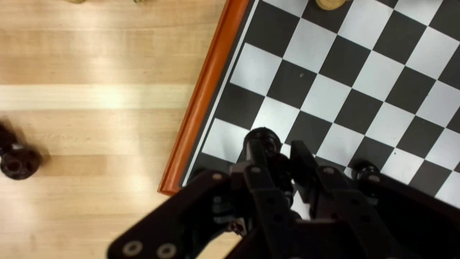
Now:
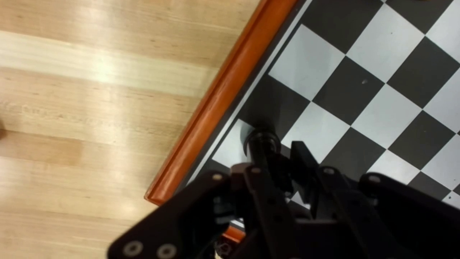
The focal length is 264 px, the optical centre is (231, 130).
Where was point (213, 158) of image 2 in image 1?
[202, 151]
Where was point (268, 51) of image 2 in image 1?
[227, 66]
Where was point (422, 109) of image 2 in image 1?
[351, 88]
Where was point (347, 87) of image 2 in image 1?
[290, 81]
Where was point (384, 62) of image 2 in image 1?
[312, 59]
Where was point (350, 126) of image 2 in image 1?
[299, 109]
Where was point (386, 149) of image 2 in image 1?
[332, 122]
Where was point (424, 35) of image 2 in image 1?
[337, 34]
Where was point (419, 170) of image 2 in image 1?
[364, 135]
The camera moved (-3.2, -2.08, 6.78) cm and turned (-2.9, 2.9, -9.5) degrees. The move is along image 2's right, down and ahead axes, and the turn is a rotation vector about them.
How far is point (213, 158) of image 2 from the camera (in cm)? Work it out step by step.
Same point in image 1: (202, 151)
Lens distortion: small
Without the rotation = (202, 151) rotated by (2.9, -2.9, 9.5) degrees = (187, 132)
Parallax in x = 187 - 213 = -26 px
Pixels from centre = 187 - 231 = -44 px
Depth = (focal length * move right - pixels from centre * move ahead) / parallax = (264 * (-3.2) - (-44) * 6.78) / (-26) = (-844.8 - (-298.32)) / (-26) = -546.48 / (-26) = 21.0 cm
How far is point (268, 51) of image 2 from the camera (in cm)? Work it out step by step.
Same point in image 1: (227, 66)
Lens distortion: small
Without the rotation = (227, 66) rotated by (2.9, -2.9, 9.5) degrees = (225, 51)
Parallax in x = 225 - 268 = -43 px
Pixels from centre = 225 - 231 = -6 px
Depth = (focal length * move right - pixels from centre * move ahead) / parallax = (264 * (-3.2) - (-6) * 6.78) / (-43) = (-844.8 - (-40.68)) / (-43) = -804.12 / (-43) = 18.7 cm
